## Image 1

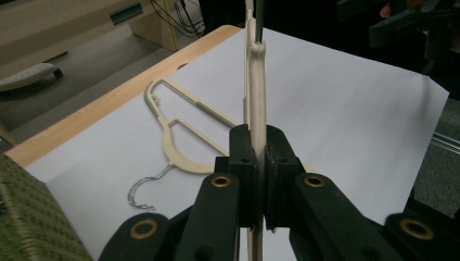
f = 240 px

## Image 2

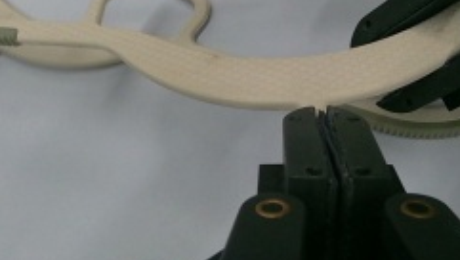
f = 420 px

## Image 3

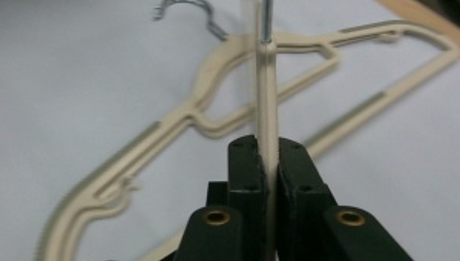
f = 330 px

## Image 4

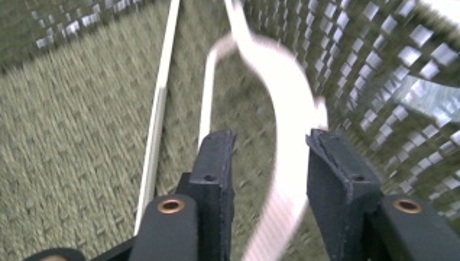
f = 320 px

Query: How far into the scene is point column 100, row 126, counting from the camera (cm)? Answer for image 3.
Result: 23.4cm
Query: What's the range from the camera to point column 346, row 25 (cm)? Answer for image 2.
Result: 16.8cm
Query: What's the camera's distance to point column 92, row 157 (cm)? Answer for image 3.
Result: 22.0cm
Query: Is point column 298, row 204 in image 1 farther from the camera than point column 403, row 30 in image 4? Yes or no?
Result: No
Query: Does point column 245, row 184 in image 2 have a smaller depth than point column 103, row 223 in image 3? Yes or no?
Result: Yes
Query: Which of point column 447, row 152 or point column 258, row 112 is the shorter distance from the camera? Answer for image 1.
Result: Point column 258, row 112
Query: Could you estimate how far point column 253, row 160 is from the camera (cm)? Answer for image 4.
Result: 21.8cm
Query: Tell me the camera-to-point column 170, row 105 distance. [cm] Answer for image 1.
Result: 47.2cm
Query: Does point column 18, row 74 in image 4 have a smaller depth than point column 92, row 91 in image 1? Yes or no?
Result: Yes
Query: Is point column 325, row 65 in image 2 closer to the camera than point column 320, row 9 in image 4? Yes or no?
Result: Yes
